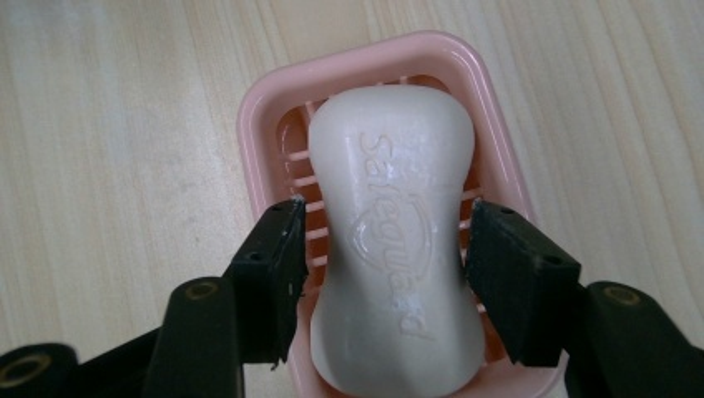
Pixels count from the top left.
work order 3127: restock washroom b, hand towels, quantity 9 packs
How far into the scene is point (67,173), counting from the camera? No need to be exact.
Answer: 16 cm
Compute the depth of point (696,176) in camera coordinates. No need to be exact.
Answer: 14 cm
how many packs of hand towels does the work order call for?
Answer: 9 packs
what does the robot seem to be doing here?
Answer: grasping or placing an item
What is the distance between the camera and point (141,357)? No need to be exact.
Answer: 6 cm
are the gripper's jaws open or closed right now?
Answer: partly open, around the bar
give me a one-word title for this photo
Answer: soap
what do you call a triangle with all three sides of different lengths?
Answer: a scalene triangle
